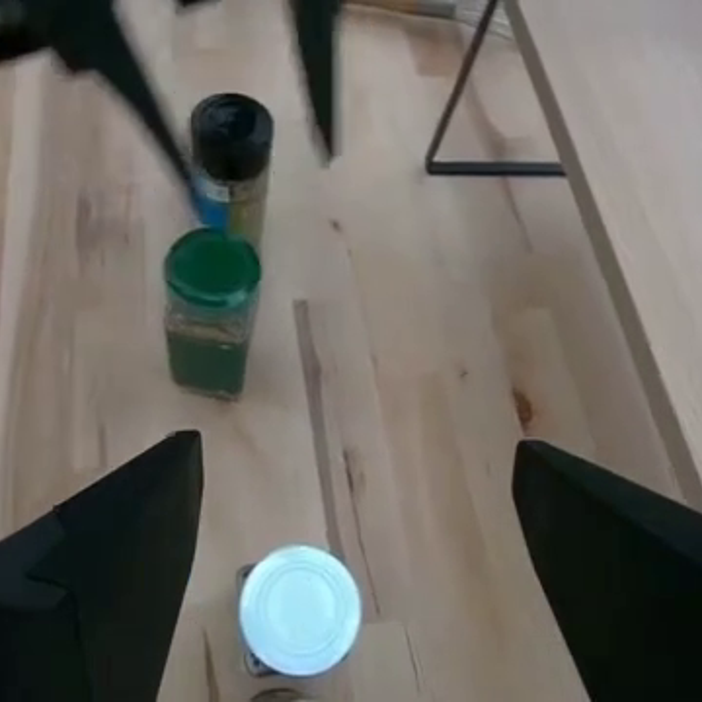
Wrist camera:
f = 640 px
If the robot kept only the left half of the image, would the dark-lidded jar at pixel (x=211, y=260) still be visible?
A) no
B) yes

B) yes

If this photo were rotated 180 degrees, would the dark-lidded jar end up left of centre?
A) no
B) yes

A) no

